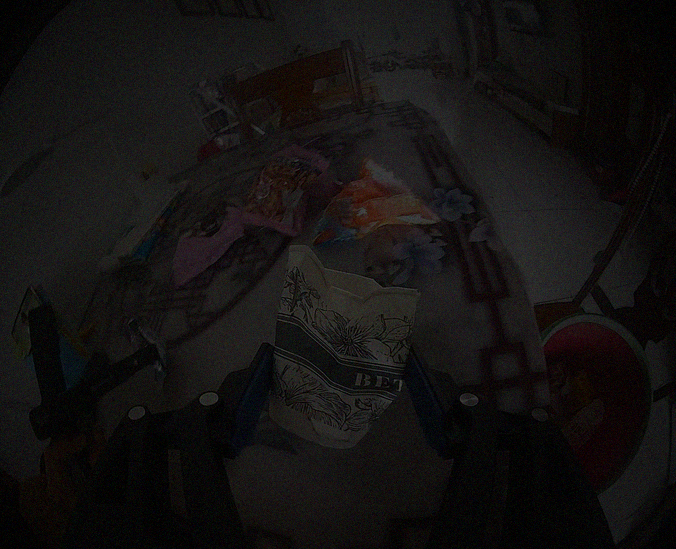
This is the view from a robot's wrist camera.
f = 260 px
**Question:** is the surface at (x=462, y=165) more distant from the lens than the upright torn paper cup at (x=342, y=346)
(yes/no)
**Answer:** yes

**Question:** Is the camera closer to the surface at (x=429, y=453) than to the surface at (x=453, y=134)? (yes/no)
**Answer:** yes

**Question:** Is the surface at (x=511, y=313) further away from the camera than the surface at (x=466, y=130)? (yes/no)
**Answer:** no

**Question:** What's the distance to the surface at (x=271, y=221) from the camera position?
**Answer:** 31.5 cm

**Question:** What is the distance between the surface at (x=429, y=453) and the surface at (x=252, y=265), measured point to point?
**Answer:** 28.0 cm

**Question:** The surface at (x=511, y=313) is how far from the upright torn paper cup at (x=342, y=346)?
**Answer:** 16.8 cm

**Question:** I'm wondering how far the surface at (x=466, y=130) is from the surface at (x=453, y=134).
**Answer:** 19.9 cm

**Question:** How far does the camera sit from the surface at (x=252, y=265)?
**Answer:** 31.4 cm

